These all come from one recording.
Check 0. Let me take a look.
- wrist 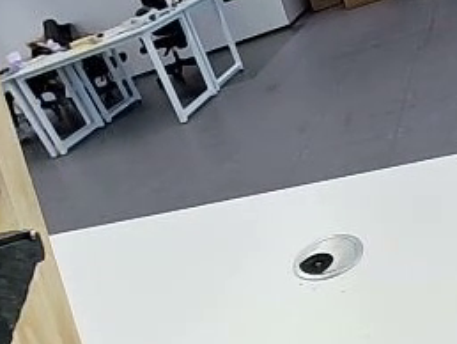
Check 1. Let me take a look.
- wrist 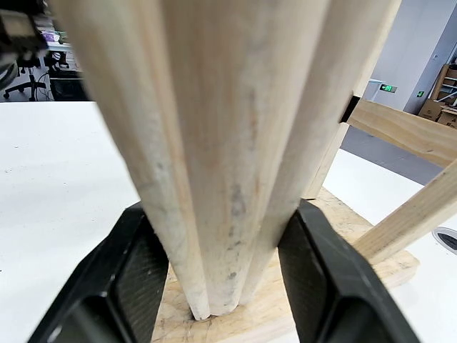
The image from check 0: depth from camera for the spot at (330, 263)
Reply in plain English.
The range from the camera to the spot at (330, 263) is 396 millimeters.
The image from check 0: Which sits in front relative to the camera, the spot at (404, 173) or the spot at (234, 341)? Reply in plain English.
Looking at the spot at (404, 173) and the spot at (234, 341), what sits nearer the lens is the spot at (234, 341).
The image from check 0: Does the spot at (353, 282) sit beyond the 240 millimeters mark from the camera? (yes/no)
yes
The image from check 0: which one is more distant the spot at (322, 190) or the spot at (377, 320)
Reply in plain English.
Measured from the camera, the farther of the spot at (322, 190) and the spot at (377, 320) is the spot at (322, 190).
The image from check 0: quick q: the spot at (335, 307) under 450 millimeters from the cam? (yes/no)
yes
